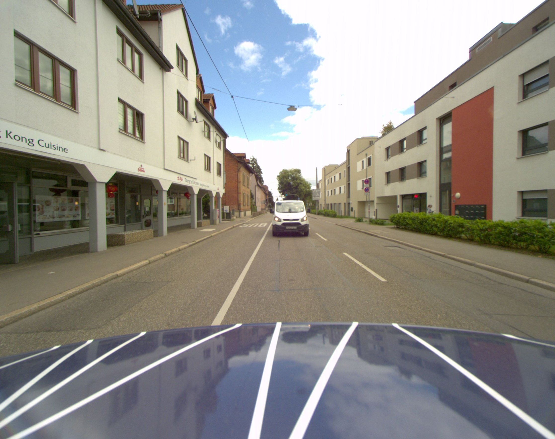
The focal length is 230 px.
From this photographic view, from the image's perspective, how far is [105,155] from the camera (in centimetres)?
812

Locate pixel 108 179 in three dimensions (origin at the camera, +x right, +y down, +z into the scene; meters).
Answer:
(-6.19, -1.46, 8.28)

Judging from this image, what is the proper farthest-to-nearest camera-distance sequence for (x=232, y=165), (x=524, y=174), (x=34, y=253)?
(x=232, y=165) > (x=524, y=174) > (x=34, y=253)

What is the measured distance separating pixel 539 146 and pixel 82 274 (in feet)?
62.1

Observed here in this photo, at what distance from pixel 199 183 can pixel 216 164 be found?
4.85 m

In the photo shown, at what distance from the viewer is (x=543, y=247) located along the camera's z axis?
641cm

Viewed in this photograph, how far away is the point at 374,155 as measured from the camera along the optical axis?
1126 inches

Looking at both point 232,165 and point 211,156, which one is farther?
point 232,165

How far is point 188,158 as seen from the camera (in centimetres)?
1499

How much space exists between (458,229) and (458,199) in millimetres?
7510

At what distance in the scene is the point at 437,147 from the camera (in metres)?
17.0

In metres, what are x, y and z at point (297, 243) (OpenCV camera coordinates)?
(0.97, 1.10, 10.78)

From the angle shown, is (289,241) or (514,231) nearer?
(514,231)

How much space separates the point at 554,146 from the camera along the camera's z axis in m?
9.62

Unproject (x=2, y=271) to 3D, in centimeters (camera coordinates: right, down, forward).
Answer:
(-746, 141, 626)

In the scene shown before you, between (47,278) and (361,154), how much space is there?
115ft

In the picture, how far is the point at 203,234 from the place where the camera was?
45.0 feet

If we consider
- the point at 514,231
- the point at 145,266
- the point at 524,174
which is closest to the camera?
the point at 145,266

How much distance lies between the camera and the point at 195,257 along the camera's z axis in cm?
827

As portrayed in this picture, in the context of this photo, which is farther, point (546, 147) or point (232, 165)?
point (232, 165)

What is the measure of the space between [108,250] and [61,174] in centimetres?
345

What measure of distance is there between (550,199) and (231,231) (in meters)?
17.1

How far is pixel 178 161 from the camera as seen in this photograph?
13469mm
